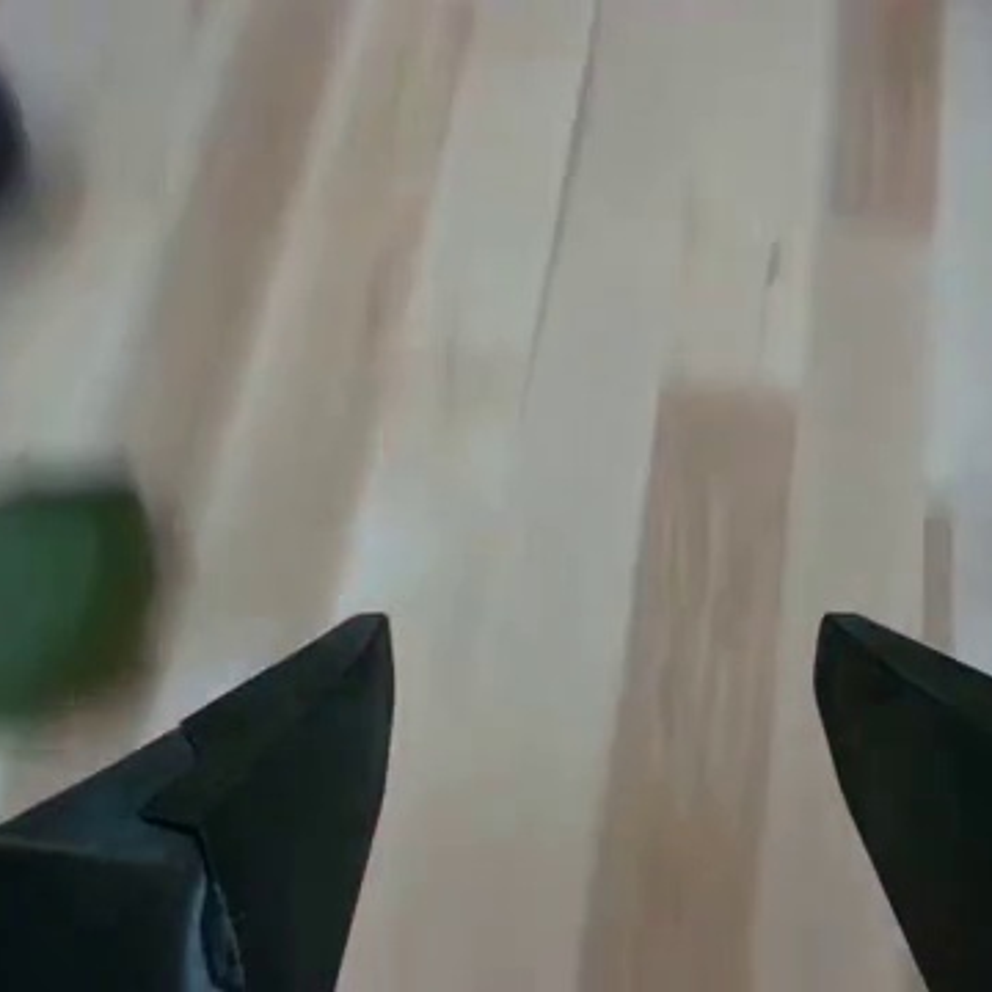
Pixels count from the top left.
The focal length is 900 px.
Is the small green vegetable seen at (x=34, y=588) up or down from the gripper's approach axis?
down

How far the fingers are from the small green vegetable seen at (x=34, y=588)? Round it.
approx. 18cm

